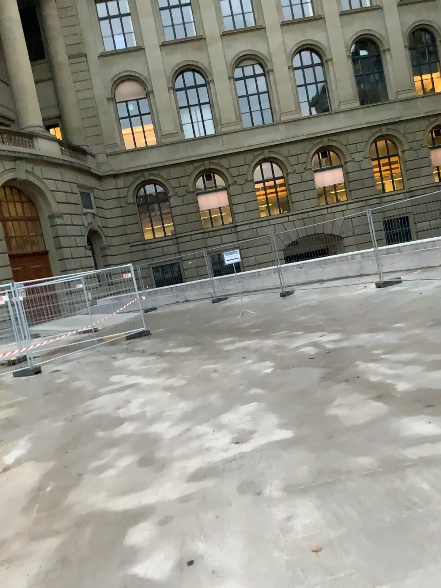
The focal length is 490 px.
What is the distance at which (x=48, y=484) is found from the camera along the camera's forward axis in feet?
12.5

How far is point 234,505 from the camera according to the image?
2.85m

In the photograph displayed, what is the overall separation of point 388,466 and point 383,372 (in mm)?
2128

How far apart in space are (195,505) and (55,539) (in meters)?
0.86

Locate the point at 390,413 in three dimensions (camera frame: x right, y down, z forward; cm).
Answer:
(134, 98, 381)

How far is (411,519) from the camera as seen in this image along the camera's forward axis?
93.7 inches

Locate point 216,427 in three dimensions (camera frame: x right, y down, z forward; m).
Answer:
(-0.03, 1.25, 4.37)

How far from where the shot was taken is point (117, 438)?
4574 mm

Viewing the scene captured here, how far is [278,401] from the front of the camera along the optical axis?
475cm

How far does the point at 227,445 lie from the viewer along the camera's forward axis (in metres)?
3.86

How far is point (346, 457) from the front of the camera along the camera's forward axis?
320 centimetres

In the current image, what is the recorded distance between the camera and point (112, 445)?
173 inches

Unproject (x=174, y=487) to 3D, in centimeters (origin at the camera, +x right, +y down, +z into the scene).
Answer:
(-30, 134, 328)

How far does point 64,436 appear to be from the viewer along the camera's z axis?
196 inches

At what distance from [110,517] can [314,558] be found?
1.41m
